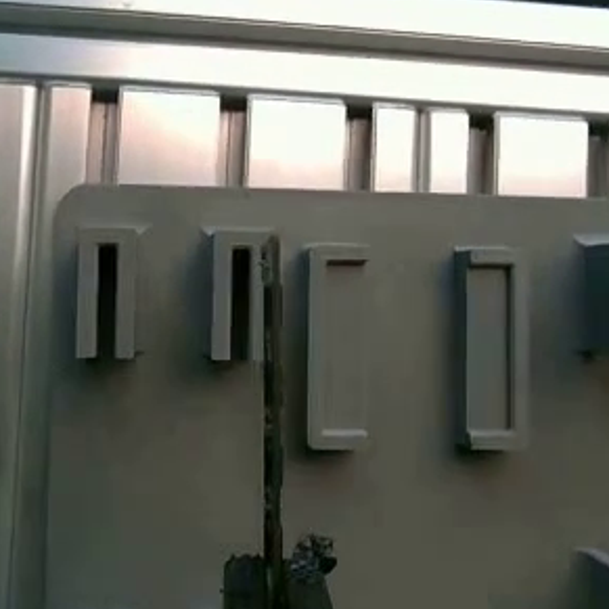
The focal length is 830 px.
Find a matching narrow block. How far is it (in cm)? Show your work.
Position in the image: (492, 356)
Edges: (490, 247), (490, 450)
Size in the image = 450 - 247 = 203 px
True size ≈ 5.8 cm
Depth = focal length · true size / size in the image = 830 · 5.8 / 203 = 23.7 cm
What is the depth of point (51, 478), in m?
0.240
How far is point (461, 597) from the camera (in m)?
0.246
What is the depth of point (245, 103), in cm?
25.7
